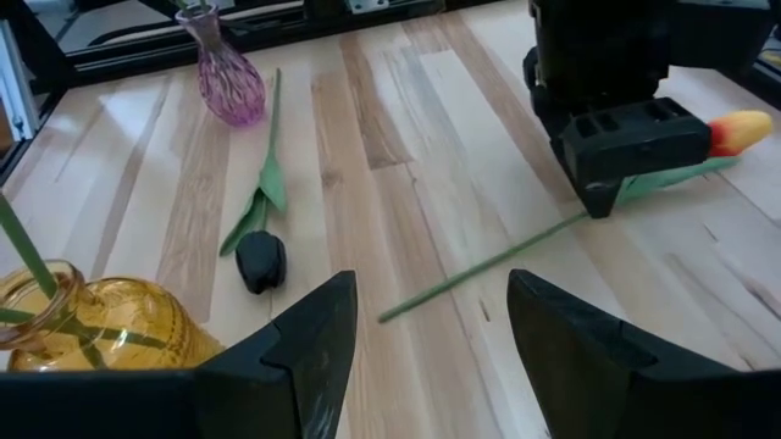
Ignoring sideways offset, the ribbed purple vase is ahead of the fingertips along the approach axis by 30.8 cm.
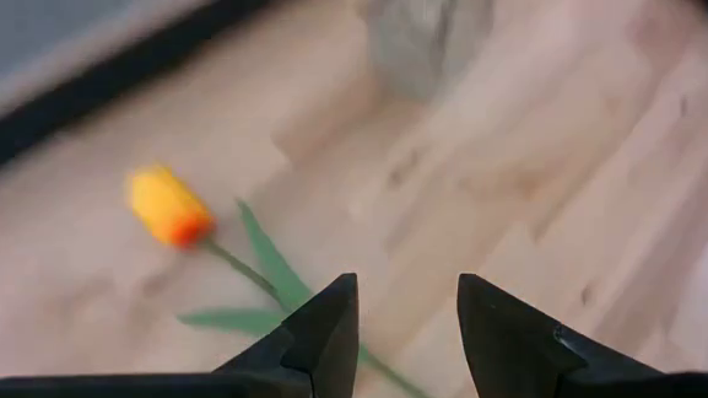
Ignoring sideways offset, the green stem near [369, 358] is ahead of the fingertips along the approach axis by 10.1 cm.
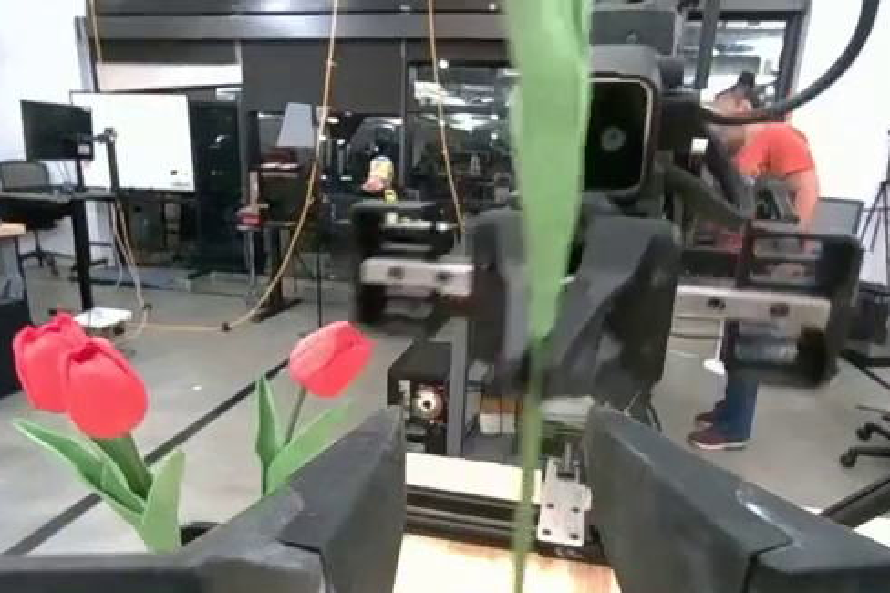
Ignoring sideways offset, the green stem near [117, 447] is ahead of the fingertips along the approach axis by 15.5 cm.
